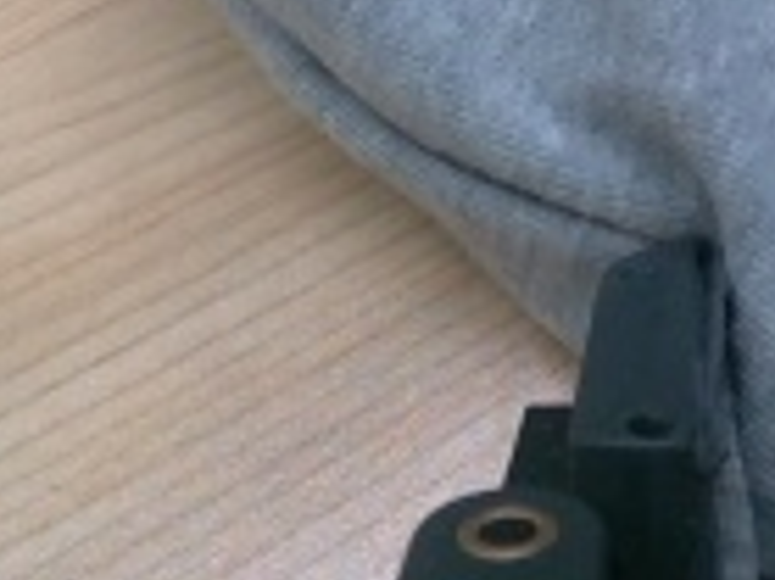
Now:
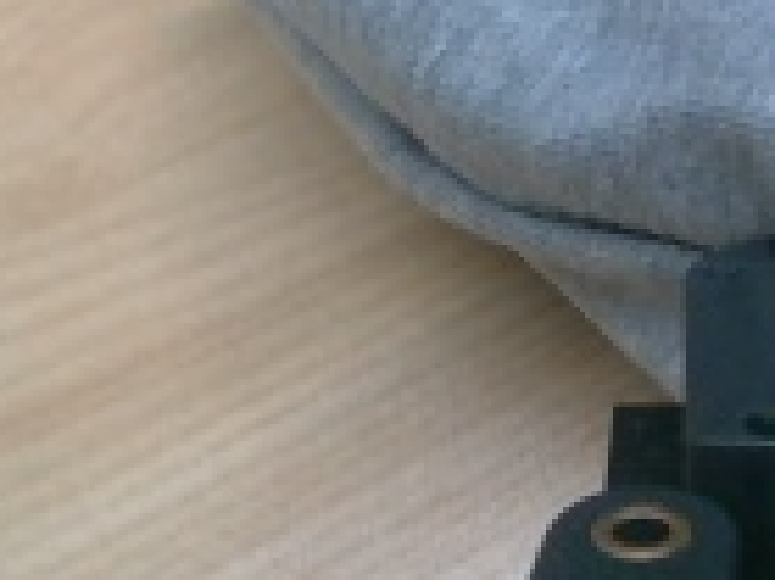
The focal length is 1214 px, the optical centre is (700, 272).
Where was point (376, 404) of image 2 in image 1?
[233, 334]
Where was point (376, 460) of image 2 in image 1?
[233, 398]
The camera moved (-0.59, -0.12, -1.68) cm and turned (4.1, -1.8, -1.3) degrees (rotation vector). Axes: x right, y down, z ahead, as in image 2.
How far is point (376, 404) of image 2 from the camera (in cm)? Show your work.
Match in image 1: (233, 334)
Lens distortion: small
With the camera's turn undone = (233, 334) rotated by (-4.1, 1.8, 1.3) degrees = (271, 410)
Disparity in x = 271 - 376 = -105 px
Pixels from centre = 271 - 700 = -429 px
Depth = (focal length * move right - pixels from centre * move ahead) / disparity = (1214 * (-0.59) - (-429) * (-1.68)) / (-105) = (-716.26 - 720.72) / (-105) = -1436.98 / (-105) = 13.7 cm
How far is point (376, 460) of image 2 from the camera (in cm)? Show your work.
Match in image 1: (233, 398)
Lens distortion: small
With the camera's turn undone = (233, 398) rotated by (-4.1, 1.8, 1.3) degrees = (268, 474)
Disparity in x = 268 - 376 = -108 px
Pixels from centre = 268 - 700 = -432 px
Depth = (focal length * move right - pixels from centre * move ahead) / disparity = (1214 * (-0.59) - (-432) * (-1.68)) / (-108) = (-716.26 - 725.76) / (-108) = -1442.02 / (-108) = 13.4 cm
